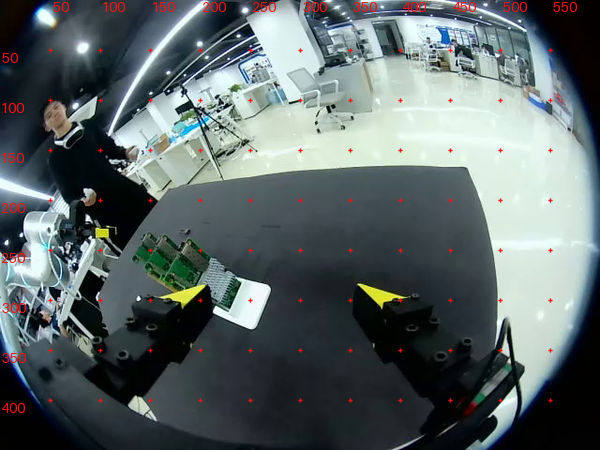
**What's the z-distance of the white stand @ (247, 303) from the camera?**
roughly 0.304 meters

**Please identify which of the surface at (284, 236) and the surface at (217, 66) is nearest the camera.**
the surface at (284, 236)

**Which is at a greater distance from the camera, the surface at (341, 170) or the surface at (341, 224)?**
the surface at (341, 170)

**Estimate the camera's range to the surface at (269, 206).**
roughly 0.451 meters

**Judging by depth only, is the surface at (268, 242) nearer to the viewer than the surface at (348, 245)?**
no

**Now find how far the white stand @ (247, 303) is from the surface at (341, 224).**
roughly 0.210 meters

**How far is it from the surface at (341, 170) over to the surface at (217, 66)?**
roughly 6.639 meters

